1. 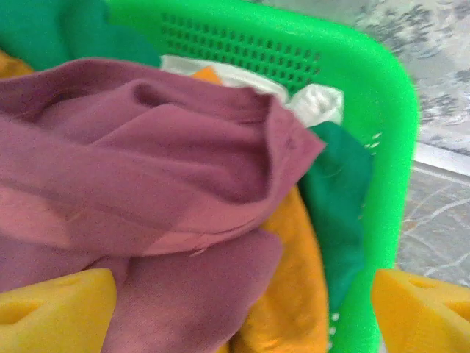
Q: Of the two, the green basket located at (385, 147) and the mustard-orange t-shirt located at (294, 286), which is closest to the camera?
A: Pretty sure it's the mustard-orange t-shirt.
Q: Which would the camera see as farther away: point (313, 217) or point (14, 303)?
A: Point (313, 217) is the farther one.
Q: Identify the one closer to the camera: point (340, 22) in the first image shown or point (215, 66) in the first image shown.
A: Point (340, 22) in the first image shown sits closer.
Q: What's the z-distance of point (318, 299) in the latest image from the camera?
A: I'd estimate 14.1 cm.
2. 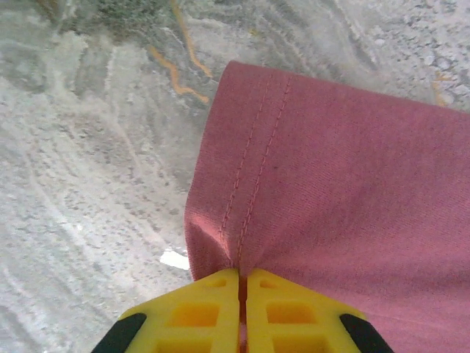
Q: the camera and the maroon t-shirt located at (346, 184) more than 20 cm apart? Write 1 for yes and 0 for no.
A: 0
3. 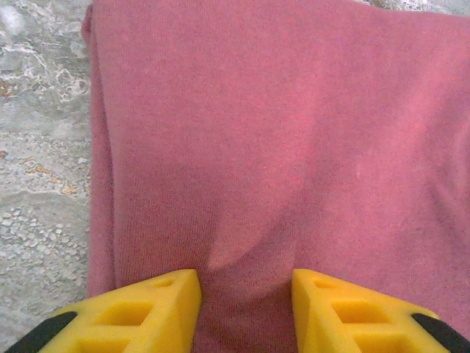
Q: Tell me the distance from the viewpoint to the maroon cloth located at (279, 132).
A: It's roughly 10.6 cm from the lens.
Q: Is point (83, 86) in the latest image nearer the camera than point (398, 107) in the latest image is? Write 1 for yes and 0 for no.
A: 1
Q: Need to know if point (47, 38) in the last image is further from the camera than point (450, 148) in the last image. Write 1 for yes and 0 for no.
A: 0
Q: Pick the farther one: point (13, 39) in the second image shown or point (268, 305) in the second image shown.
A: It would be point (13, 39) in the second image shown.
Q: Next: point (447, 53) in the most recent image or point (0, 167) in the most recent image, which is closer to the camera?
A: Point (0, 167) in the most recent image, by the look of it.
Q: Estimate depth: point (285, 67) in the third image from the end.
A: 22.0 cm from the camera.
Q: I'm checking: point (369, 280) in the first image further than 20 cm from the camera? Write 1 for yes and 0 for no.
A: 0
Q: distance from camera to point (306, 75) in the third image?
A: Looks like 11.3 cm.
